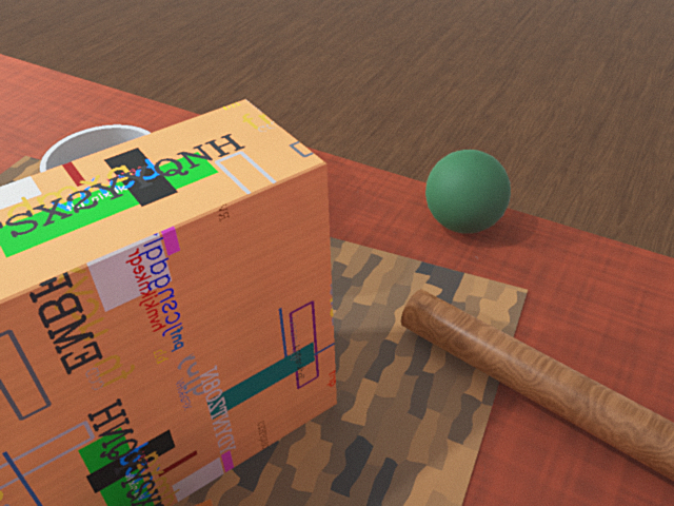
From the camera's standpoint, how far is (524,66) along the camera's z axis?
2.457 m

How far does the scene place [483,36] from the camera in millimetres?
2656

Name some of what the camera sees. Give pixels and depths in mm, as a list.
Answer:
- ball (468, 191): 422 mm

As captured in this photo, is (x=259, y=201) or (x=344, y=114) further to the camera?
(x=344, y=114)

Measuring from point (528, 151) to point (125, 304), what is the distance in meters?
1.964

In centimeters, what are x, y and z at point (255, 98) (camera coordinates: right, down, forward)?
(-28.7, -54.3, 233.2)

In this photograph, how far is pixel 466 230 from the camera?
440 mm

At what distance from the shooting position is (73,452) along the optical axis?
0.256 meters

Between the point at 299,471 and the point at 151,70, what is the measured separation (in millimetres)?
2424

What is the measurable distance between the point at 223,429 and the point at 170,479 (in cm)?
3.3

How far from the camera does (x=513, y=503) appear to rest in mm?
316

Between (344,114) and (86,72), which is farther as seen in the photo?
(86,72)

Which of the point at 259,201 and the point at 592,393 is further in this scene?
the point at 592,393

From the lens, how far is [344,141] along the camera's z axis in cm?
211.4

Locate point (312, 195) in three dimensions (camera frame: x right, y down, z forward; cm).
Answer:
(-1.0, -2.2, 25.7)

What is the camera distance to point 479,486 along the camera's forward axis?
1.059 feet

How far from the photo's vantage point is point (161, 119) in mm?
584

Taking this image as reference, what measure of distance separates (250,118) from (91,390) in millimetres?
124
